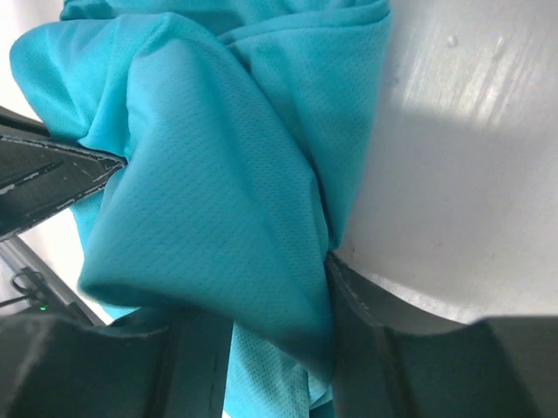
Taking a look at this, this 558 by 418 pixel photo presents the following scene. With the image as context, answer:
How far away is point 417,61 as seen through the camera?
103 millimetres

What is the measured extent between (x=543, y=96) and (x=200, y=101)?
97mm

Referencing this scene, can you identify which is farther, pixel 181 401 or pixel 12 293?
pixel 12 293

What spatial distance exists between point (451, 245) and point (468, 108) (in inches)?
1.76

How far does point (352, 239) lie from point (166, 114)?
3.31 inches

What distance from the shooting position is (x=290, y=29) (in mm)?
116

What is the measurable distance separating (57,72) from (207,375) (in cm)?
16.6

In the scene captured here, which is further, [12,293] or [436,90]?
[12,293]

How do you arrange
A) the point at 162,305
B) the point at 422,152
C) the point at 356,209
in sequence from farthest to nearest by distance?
the point at 356,209 → the point at 422,152 → the point at 162,305

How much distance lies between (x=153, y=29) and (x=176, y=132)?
0.058m

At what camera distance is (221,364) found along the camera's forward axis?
11.4 cm

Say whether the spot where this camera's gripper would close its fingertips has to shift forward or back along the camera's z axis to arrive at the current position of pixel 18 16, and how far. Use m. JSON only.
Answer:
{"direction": "forward", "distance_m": 0.110}

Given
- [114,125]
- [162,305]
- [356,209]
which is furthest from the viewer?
[114,125]

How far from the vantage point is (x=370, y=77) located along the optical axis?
0.109m

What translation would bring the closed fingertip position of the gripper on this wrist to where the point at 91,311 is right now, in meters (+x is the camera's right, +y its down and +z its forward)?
(-0.219, 0.096, 0.243)

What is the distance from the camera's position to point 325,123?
0.119m

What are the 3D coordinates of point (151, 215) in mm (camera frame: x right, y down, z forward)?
(-35, 0, 93)

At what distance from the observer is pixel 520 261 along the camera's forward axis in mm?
104

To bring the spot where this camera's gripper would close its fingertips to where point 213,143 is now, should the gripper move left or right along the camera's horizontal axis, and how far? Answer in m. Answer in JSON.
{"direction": "left", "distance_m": 0.019}

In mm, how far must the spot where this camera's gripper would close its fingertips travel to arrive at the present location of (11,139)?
153

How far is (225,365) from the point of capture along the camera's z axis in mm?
120

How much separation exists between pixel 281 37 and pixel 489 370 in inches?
4.51

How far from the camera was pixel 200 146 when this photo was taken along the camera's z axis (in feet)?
0.339

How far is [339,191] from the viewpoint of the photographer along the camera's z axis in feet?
0.422

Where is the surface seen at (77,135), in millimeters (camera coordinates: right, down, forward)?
(-109, -42, 181)

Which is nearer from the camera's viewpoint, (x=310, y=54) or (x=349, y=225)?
(x=310, y=54)

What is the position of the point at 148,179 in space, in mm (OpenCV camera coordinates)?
(-37, -10, 96)
